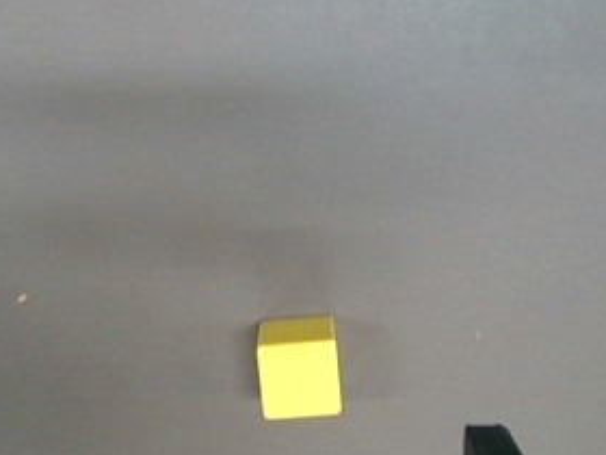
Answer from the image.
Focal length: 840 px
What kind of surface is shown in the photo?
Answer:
A plain grey surface
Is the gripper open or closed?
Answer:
Can't tell from this view
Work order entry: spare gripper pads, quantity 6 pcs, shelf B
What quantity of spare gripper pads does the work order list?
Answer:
The work order lists 6 pcs of spare gripper pads.
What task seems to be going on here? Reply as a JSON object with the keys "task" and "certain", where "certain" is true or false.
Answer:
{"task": "possibly reaching for or placing a yellow block", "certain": false}
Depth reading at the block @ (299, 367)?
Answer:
~54.2 cm
